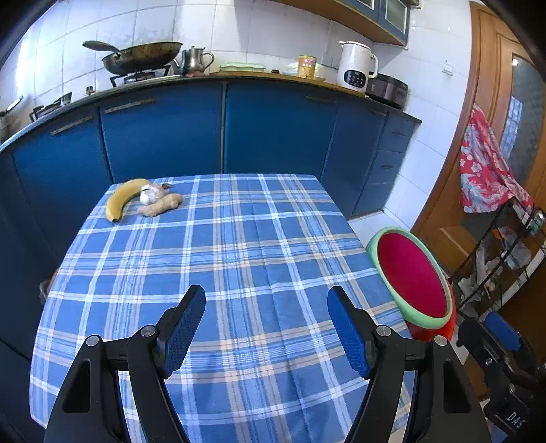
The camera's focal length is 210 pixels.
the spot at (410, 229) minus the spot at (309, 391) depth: 112 cm
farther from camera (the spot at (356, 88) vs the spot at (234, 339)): the spot at (356, 88)
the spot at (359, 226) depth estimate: 131 cm
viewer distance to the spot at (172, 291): 25 cm
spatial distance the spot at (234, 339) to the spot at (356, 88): 113 cm
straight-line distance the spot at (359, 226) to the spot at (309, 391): 129 cm
